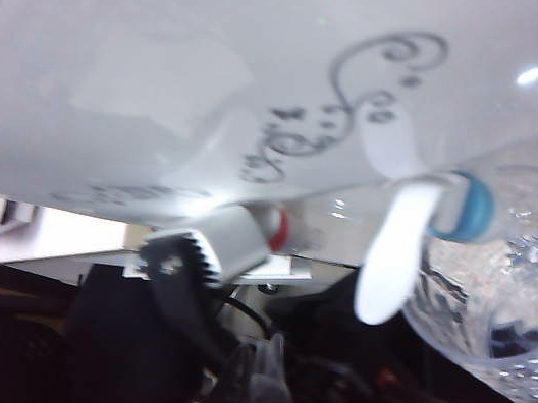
In real life, the vertical switch is about 0.049 m long.
The vertical switch is approximately 0.018 m in width.
